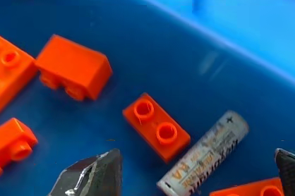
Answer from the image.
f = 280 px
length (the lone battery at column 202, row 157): 49 mm
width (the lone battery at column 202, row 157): 14 mm
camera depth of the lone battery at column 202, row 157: 120 mm
